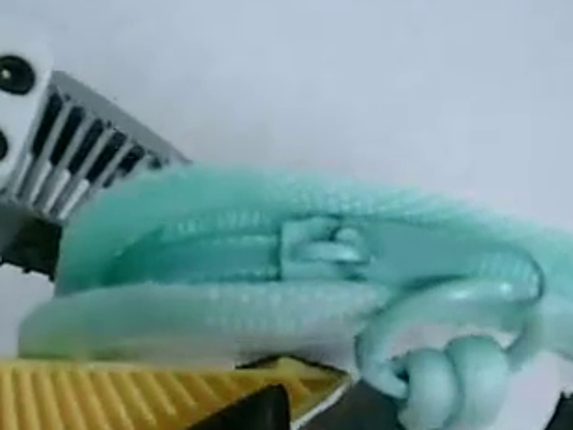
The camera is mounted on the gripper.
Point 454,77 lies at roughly 16.1 in from the camera.
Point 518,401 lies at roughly 13.0 in from the camera.
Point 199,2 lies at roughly 15.4 in from the camera.
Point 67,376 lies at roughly 4.8 in from the camera.
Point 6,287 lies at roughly 11.9 in from the camera.
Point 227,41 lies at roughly 15.1 in from the camera.
